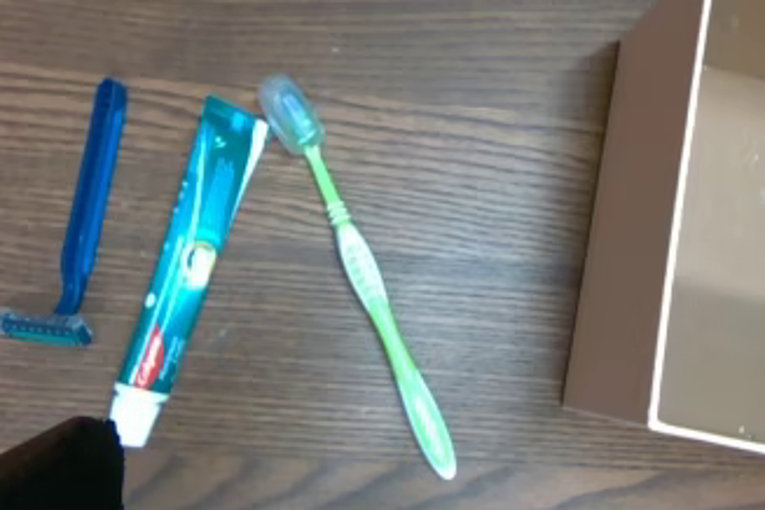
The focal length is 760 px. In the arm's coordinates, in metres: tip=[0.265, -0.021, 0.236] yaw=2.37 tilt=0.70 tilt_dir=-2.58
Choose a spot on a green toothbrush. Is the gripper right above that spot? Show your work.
Green toothbrush: at (298, 129)
Going straight down, the gripper lands at: (368, 394)
Gap right in the image ≈ -0.035 m
Gap up in the image ≈ 0.112 m
Image right, in the arm's axes = (cos(yaw), sin(yaw)) = (cos(2.37), sin(2.37)) = (-0.717, 0.697)
Image up, in the arm's axes = (-sin(yaw), cos(yaw)) = (-0.697, -0.717)
Move = gap right · image right + gap up · image up = -0.035 · (-0.717, 0.697) + 0.112 · (-0.697, -0.717) = (-0.053, -0.105) m
Target = tip + move = (0.265, -0.021) + (-0.053, -0.105) = (0.212, -0.126) m
Length of the move = √((-0.053)² + (-0.105)²) = 0.118 m
Lined up (within 0.02 m)? 0.118 ≥ 0.02, so no
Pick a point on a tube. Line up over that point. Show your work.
Tube: at (230, 132)
Going straight down, the gripper lands at: (368, 394)
Gap right in the image ≈ -0.064 m
Gap up in the image ≈ 0.110 m
Image right, in the arm's axes = (cos(yaw), sin(yaw)) = (cos(2.37), sin(2.37)) = (-0.717, 0.697)
Image up, in the arm's axes = (-sin(yaw), cos(yaw)) = (-0.697, -0.717)
Move = gap right · image right + gap up · image up = -0.064 · (-0.717, 0.697) + 0.110 · (-0.697, -0.717) = (-0.031, -0.123) m
Target = tip + move = (0.265, -0.021) + (-0.031, -0.123) = (0.234, -0.144) m
Length of the move = √((-0.031)² + (-0.123)²) = 0.127 m
Lined up already (within 0.02 m)? 0.127 ≥ 0.02, so no
